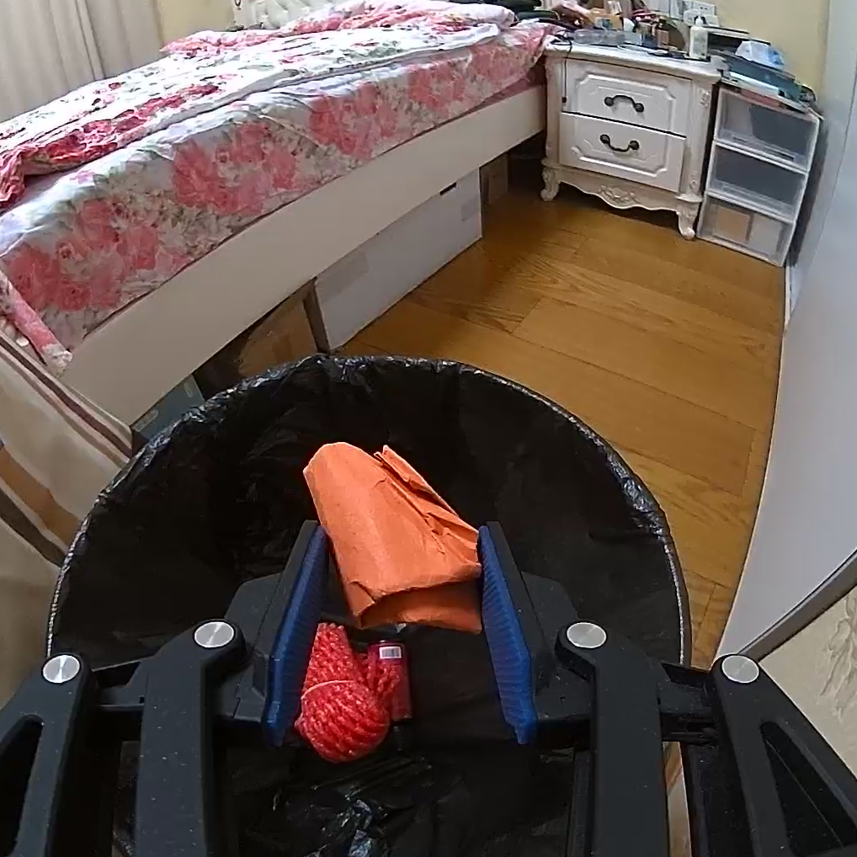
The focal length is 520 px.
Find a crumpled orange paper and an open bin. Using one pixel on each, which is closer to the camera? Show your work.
Crumpled orange paper: at (402, 532), depth ≈ 11.2 cm
Open bin: at (200, 423), depth ≈ 26.1 cm
Compare the depths: 11.2 < 26.1
Answer: crumpled orange paper
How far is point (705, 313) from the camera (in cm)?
115.0
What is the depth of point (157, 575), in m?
0.25
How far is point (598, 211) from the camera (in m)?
1.55
